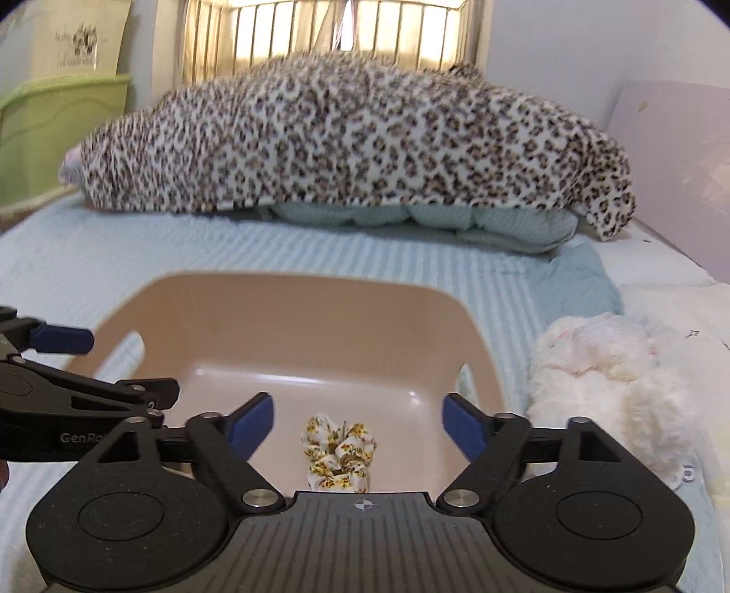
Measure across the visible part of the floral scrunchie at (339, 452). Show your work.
Physical span ≈ 5.6 cm
Opposite edges: (303, 450), (371, 462)
Span in the image = √((371 − 303)² + (462 − 450)²) = 69 px
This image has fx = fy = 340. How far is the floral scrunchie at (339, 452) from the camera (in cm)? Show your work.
Depth = focal length × physical span ÷ span in the image = 340 × 5.6 ÷ 69 = 27.6 cm
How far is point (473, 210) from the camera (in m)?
0.654
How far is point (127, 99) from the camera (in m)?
1.047
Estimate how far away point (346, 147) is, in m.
0.586
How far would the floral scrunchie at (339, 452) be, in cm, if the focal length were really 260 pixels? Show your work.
Depth = focal length × physical span ÷ span in the image = 260 × 5.6 ÷ 69 = 21.1 cm
